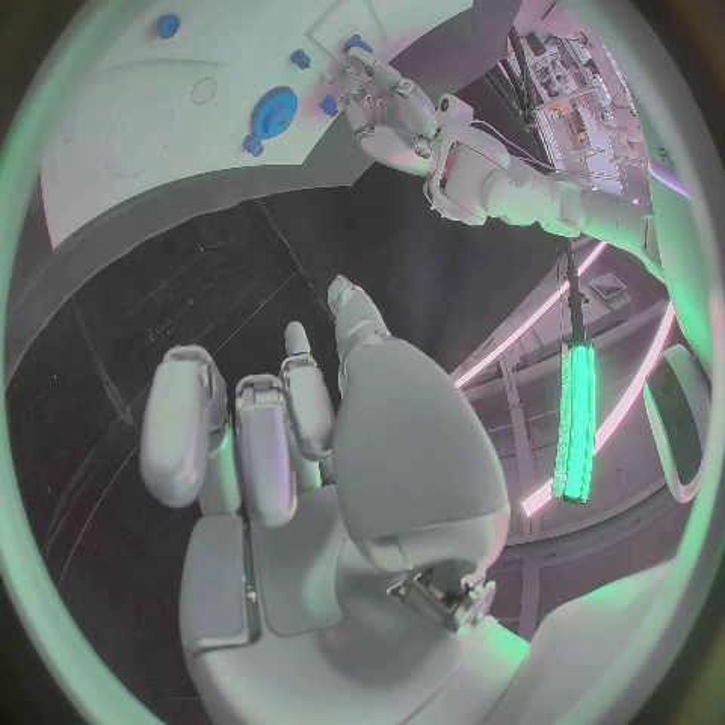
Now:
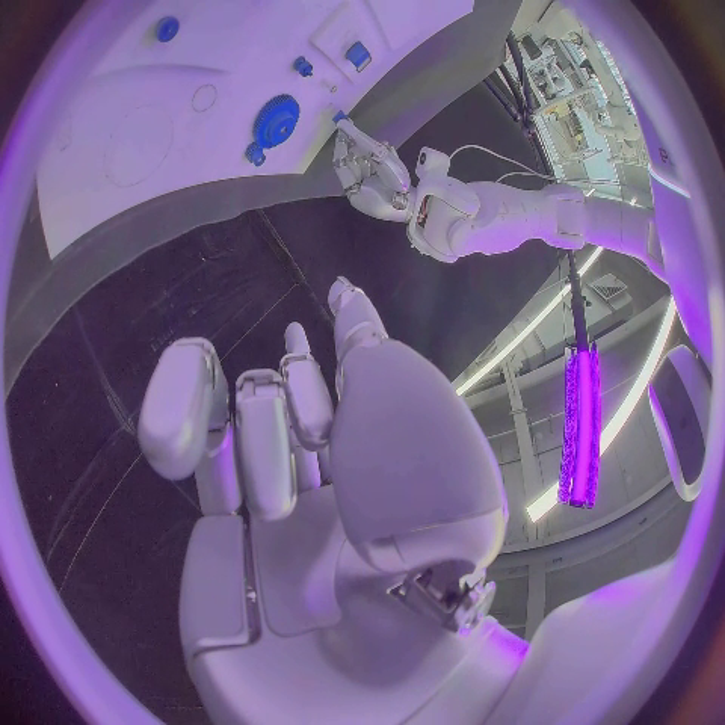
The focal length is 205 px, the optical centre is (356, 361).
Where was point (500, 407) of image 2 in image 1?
[497, 401]
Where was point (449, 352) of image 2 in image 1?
[447, 346]
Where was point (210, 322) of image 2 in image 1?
[208, 312]
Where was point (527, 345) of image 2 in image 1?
[525, 340]
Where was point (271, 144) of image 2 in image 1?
[269, 135]
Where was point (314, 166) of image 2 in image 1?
[312, 157]
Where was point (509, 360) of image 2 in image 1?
[507, 354]
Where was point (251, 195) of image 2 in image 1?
[249, 185]
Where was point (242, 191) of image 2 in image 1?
[240, 181]
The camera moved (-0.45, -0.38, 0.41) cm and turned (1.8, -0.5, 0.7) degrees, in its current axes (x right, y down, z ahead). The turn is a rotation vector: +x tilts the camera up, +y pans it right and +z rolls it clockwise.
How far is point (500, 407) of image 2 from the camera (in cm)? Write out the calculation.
Same point in image 1: (497, 401)
Lens distortion: too large to triangulate
Depth by eye: about 239.2 cm
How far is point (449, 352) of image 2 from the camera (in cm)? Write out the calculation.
Same point in image 1: (447, 346)
Lens distortion: small
Without the rotation = (447, 346) rotated by (-1.8, 0.5, -0.7) degrees = (449, 351)
Parallax in y = 351 - 352 = -1 px, too small to triangulate
Depth by eye: about 127.0 cm
